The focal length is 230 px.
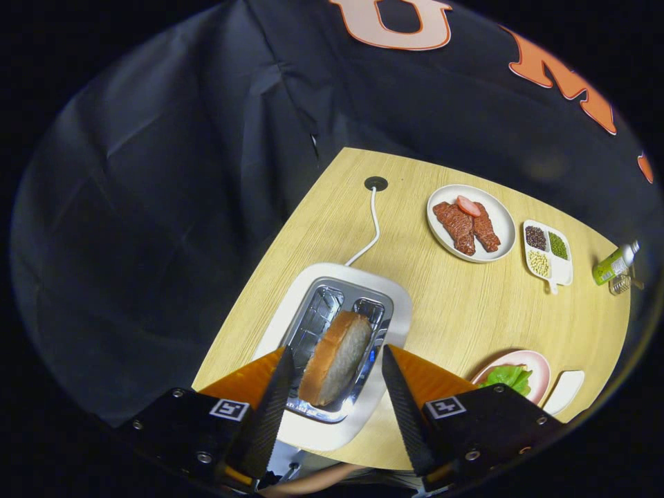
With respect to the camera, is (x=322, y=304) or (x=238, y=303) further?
(x=238, y=303)

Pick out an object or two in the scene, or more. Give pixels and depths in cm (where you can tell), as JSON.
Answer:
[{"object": "wooden table", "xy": [463, 311], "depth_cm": 32.5}, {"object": "green bottle", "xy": [614, 264]}, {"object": "white toaster", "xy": [398, 297], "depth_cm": 20.1}, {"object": "white tray", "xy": [565, 389]}, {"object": "pink plate", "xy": [539, 363]}]

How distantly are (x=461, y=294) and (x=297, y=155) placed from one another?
753mm

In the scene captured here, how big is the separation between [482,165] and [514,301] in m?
0.473

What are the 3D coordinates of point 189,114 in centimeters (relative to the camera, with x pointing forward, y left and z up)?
(42.5, 39.8, 43.5)

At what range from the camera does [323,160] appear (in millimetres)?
843

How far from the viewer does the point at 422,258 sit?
1.289ft

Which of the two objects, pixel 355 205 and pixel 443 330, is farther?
pixel 355 205

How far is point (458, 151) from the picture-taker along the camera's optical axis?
0.550m

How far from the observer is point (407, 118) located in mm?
563

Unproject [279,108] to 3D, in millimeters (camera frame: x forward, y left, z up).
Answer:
(609, 179, 545)

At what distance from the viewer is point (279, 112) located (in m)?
0.621

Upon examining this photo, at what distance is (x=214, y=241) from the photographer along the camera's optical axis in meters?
0.682

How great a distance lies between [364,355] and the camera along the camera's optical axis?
0.176 meters

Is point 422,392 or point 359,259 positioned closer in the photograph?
point 422,392

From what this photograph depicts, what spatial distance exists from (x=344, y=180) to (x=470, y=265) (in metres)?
0.363

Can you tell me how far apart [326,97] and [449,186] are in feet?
1.829

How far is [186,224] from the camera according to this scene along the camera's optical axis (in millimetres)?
569
